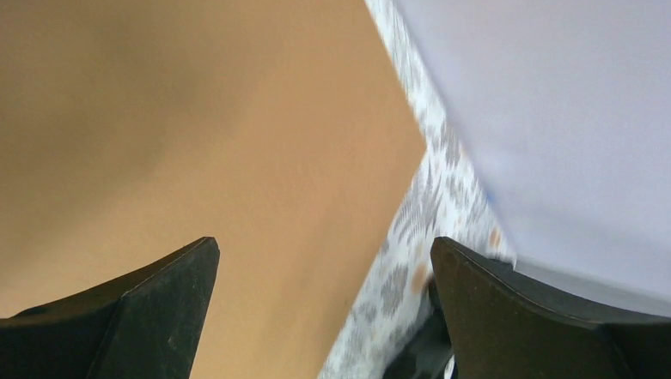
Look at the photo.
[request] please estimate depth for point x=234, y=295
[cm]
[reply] 23.2 cm, roughly.
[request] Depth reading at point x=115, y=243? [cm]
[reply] Point x=115, y=243 sits about 17.2 cm away.
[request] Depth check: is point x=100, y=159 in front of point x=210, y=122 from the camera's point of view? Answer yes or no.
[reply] Yes.
